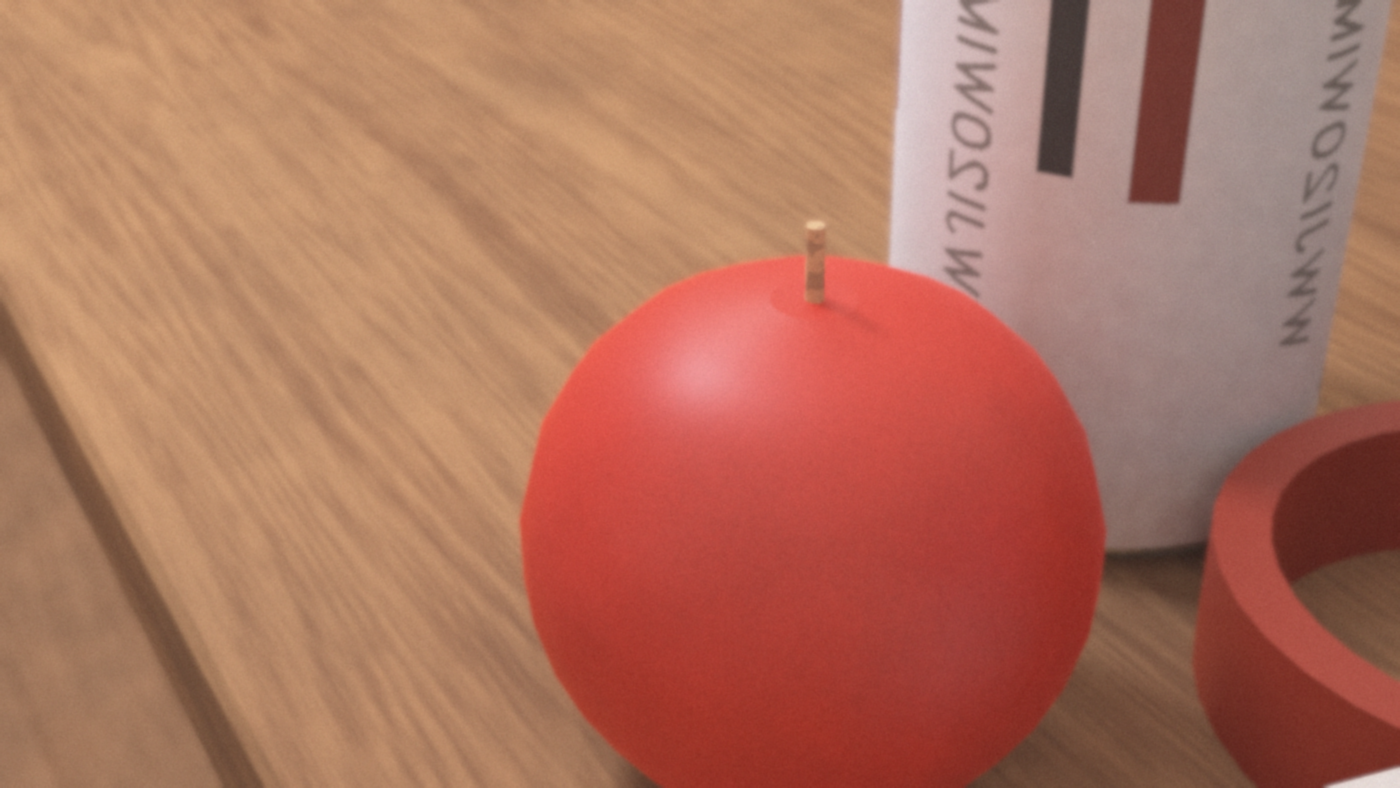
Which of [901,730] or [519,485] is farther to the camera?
[519,485]

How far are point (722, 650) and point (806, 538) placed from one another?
0.055 feet

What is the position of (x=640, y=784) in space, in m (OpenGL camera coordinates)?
(-0.008, -0.055, -0.259)

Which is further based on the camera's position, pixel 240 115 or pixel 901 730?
pixel 240 115

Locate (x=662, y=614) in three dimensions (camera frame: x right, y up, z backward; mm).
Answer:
(-4, -26, -216)

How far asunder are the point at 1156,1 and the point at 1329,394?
0.406 feet

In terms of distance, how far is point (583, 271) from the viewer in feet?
1.297

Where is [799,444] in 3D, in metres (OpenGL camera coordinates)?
(0.012, -0.006, -0.213)

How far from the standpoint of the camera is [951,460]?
0.215m

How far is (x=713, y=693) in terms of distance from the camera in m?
0.216

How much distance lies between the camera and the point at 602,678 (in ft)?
0.742

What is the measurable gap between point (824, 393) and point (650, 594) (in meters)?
0.031

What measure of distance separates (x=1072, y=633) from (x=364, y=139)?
0.917 feet

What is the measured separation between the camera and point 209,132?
0.464 m

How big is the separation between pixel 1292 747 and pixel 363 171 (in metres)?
0.272

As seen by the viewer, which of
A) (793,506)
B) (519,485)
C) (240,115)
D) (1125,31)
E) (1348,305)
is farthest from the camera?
(240,115)

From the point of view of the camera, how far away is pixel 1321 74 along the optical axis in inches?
10.31

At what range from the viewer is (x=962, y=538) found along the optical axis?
0.701 feet

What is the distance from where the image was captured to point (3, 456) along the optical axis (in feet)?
6.031

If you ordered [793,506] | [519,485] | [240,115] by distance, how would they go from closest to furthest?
[793,506], [519,485], [240,115]

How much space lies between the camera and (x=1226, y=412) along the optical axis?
287 millimetres

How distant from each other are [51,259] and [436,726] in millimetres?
186
